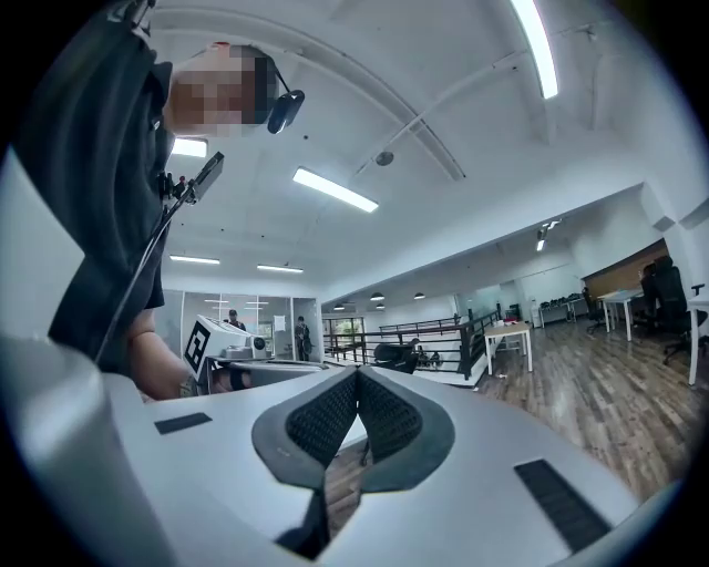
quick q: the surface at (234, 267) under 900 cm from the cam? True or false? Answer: true
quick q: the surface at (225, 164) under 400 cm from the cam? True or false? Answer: true
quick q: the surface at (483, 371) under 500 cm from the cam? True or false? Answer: true
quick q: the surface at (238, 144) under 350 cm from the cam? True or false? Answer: true
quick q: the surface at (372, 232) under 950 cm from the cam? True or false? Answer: true
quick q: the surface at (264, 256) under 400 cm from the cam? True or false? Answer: false
